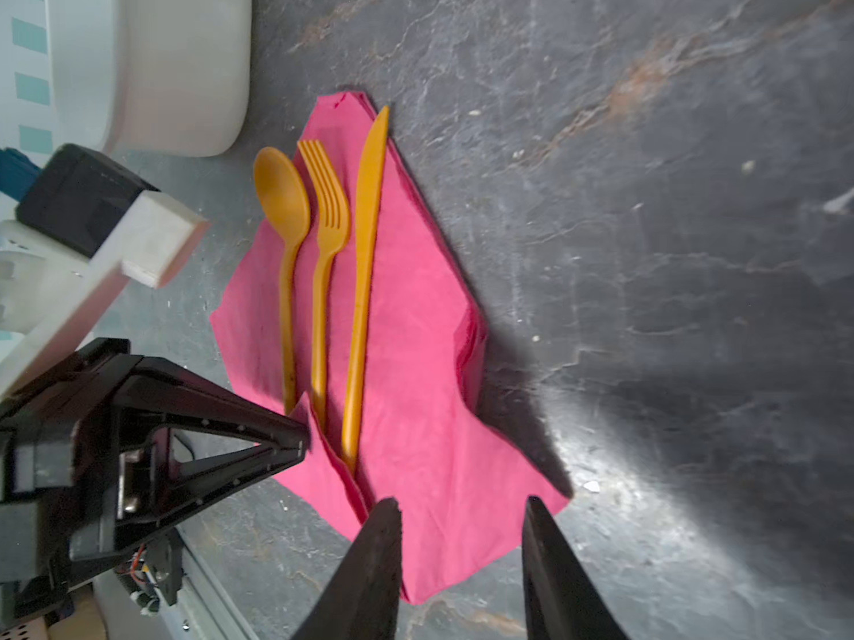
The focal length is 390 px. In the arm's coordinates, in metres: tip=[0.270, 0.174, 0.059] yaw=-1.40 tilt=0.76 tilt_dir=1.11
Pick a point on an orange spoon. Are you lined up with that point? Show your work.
Orange spoon: pixel (283, 203)
Going straight down, the gripper lands at: (533, 462)
Offset right in the picture ≈ -0.139 m
Offset up in the picture ≈ 0.095 m
Picture right, in the arm's axes = (cos(yaw), sin(yaw)) = (cos(-1.40), sin(-1.40)) = (0.170, -0.985)
Picture up, in the arm's axes = (-sin(yaw), cos(yaw)) = (0.985, 0.170)
Move = offset right * picture right + offset up * picture up = -0.139 * (0.170, -0.985) + 0.095 * (0.985, 0.170) = (0.070, 0.153) m
New position = tip + move = (0.270, 0.174) + (0.070, 0.153) = (0.340, 0.327) m
Distance to move = sqrt(0.070^2 + 0.153^2) = 0.168 m
Lined up (within 0.02 m)? 0.168 >= 0.02, so no
